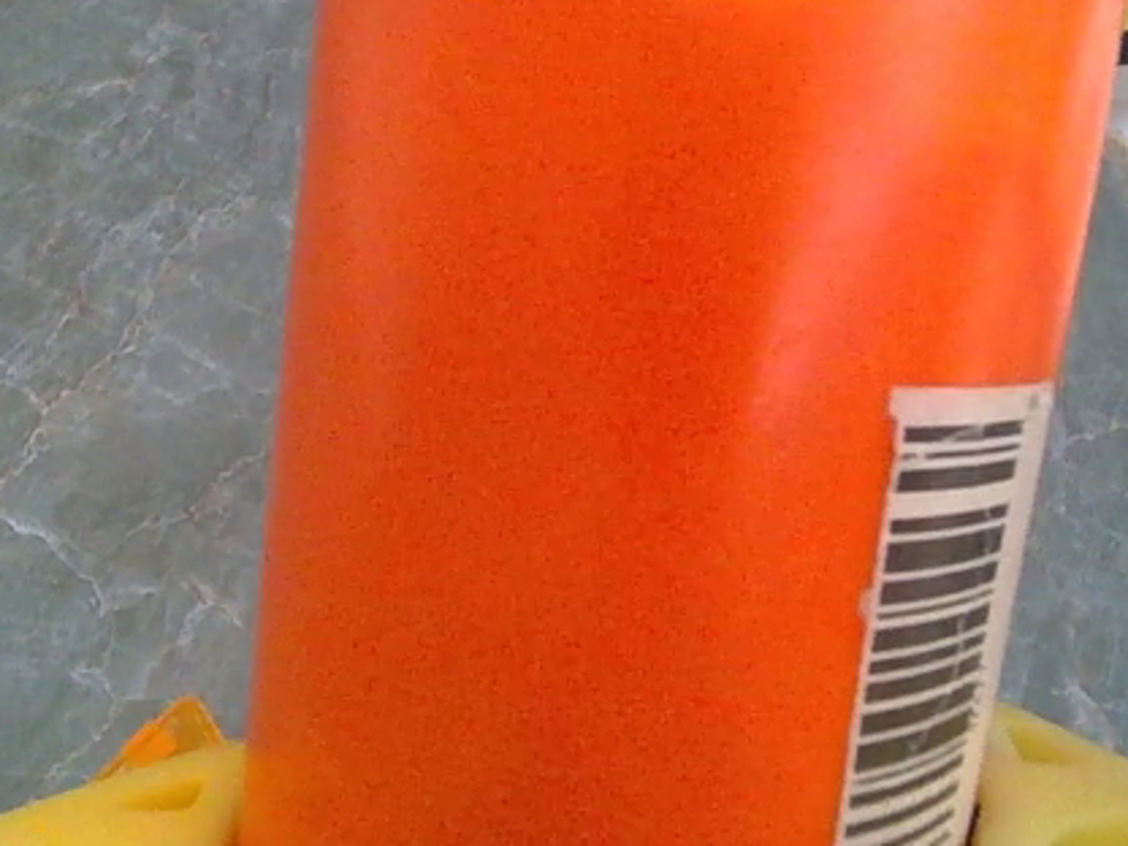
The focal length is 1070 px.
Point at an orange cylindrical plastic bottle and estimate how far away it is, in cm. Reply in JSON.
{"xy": [717, 31], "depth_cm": 5.0}
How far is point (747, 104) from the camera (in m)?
0.051
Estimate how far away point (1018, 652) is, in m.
0.360
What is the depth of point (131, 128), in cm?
35.7
